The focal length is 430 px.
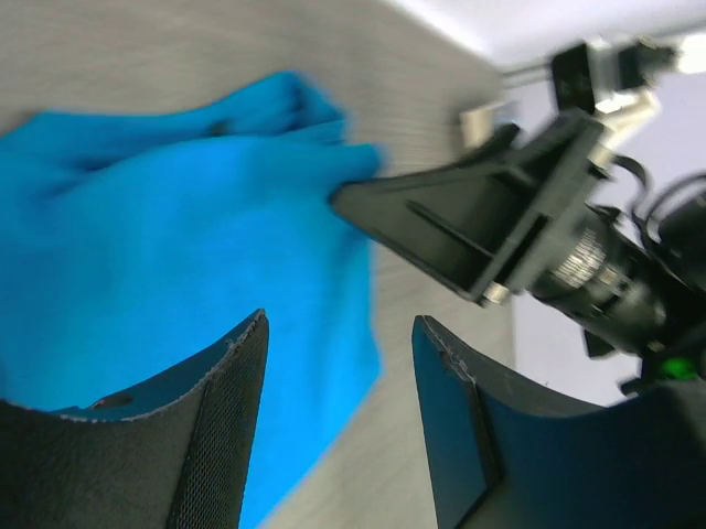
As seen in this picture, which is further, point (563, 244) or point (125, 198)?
point (563, 244)

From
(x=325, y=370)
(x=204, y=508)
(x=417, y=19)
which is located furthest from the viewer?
(x=417, y=19)

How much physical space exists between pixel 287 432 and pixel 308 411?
2.0 cm

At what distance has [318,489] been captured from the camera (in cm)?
30.8

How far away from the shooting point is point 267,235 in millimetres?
240

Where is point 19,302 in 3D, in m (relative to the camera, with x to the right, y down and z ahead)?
(-0.118, 0.013, 0.151)

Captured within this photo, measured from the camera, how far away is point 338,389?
11.38 inches

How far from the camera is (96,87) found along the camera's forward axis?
19.2cm

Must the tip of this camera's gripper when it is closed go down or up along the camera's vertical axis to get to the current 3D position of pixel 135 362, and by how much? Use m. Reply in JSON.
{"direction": "down", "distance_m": 0.022}

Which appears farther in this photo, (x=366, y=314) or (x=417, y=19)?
(x=417, y=19)

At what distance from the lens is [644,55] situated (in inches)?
8.42

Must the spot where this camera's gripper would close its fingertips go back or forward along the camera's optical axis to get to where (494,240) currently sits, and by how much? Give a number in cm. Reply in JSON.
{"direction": "forward", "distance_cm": 5.6}

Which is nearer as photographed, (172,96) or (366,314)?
(172,96)

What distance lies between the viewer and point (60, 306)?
0.522 feet

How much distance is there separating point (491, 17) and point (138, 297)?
484mm

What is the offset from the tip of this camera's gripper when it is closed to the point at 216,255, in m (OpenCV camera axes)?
(-0.065, -0.024, 0.065)

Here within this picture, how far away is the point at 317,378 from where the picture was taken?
0.271m

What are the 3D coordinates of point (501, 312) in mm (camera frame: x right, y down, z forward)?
(214, 66, 627)

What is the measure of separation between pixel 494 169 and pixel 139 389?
0.169m

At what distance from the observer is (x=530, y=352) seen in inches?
28.17

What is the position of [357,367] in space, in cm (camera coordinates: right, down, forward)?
(0.3, 7.2, 31.0)

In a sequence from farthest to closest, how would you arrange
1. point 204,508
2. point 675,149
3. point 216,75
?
point 675,149
point 216,75
point 204,508

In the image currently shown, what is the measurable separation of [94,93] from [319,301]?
15.8cm

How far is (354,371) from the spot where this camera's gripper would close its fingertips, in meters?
0.166

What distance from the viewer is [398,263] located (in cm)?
39.7

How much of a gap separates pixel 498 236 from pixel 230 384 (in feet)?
0.492

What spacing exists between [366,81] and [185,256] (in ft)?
0.769
